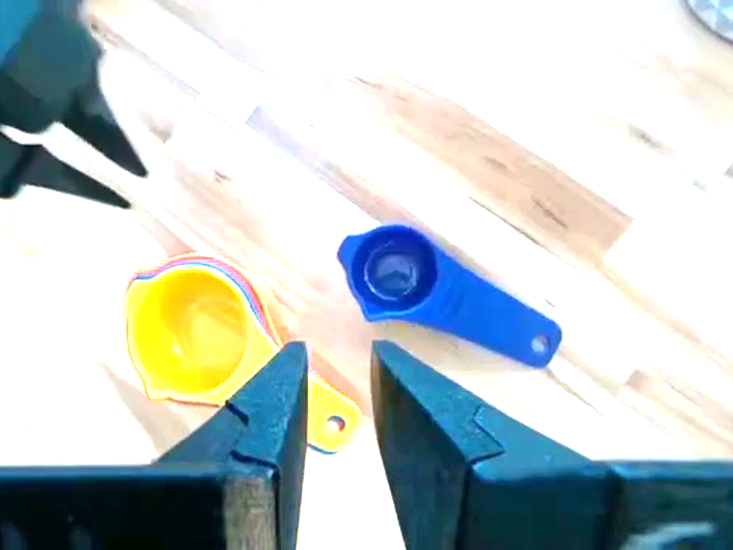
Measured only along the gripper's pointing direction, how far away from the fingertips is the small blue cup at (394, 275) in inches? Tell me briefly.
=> Looks like 7.3 inches.
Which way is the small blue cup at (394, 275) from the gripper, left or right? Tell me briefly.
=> Should be right.
